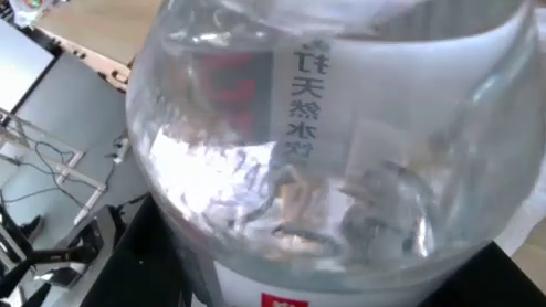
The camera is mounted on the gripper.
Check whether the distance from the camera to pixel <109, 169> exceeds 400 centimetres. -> no
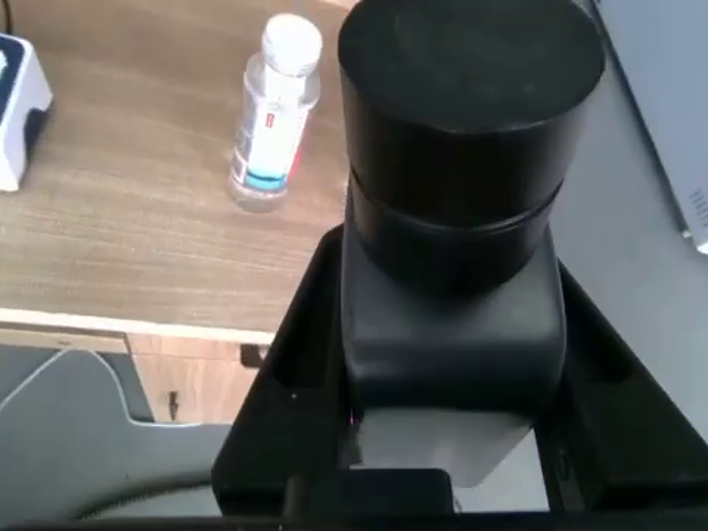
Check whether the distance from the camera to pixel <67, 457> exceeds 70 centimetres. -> yes
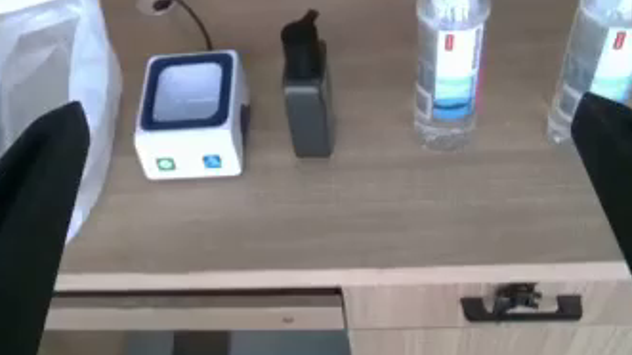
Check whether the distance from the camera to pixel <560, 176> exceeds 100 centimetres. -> no
